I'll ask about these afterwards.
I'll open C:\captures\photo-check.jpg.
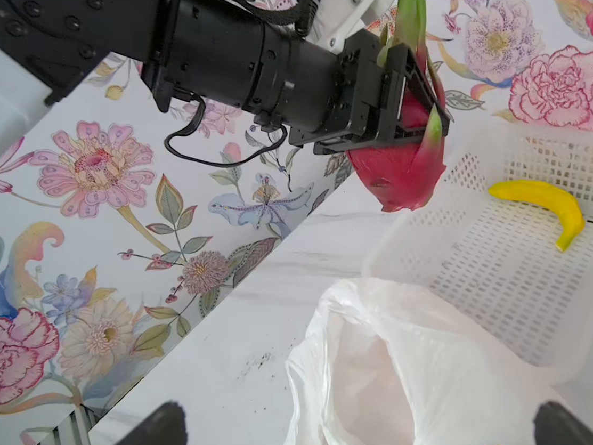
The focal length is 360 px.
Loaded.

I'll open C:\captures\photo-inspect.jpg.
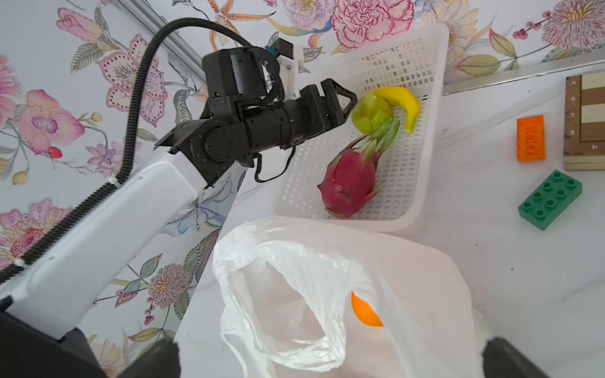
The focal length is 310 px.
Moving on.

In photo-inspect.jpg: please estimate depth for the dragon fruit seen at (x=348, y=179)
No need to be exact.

Roughly 484 millimeters.

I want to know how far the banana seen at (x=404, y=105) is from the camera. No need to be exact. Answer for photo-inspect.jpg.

It's roughly 544 millimeters from the lens.

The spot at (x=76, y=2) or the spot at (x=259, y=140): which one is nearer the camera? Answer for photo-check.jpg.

The spot at (x=76, y=2) is nearer.

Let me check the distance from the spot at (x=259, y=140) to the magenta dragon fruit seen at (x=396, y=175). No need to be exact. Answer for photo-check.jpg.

Approximately 489 millimeters.

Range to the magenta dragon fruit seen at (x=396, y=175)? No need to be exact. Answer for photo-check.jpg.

Looks like 287 millimeters.

